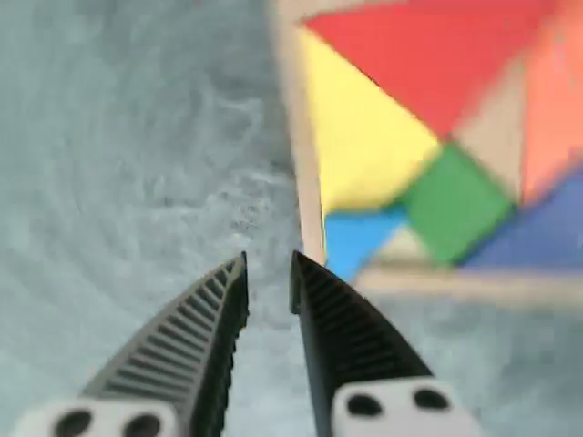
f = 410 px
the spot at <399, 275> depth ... 178 millimetres
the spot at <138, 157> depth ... 193 millimetres
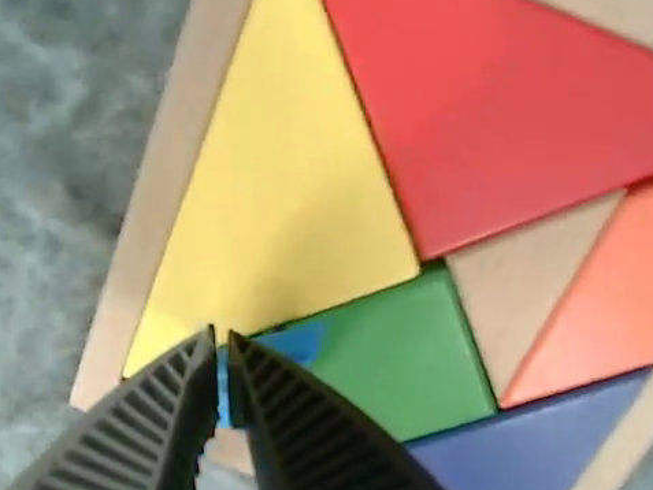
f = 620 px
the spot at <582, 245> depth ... 122 millimetres
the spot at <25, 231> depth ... 125 millimetres
